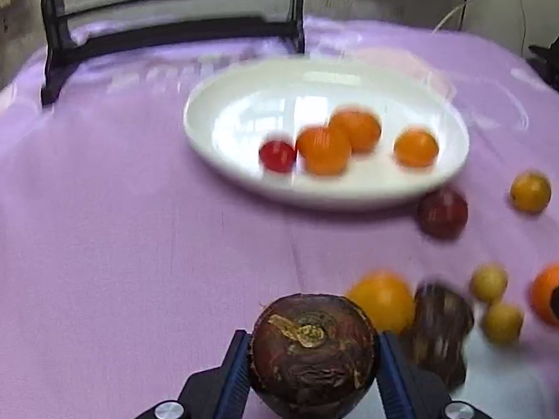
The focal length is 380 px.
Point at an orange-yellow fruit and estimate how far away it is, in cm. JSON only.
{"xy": [415, 148], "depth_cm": 29.0}
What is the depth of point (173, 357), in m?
0.190
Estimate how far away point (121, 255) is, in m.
0.231
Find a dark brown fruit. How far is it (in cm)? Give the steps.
Location: (313, 344)
Endpoints: (251, 358), (375, 360)
Size in the image = √((375 − 251)² + (360 − 358)²) = 124 px
Real size ≈ 3.7 cm
Depth = focal length × real size ÷ size in the image = 380 × 3.7 ÷ 124 = 11.3 cm
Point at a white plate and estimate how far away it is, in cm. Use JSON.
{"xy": [255, 101], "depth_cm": 36.5}
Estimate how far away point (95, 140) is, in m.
0.312
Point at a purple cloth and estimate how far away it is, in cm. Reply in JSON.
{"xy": [72, 264], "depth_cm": 22.1}
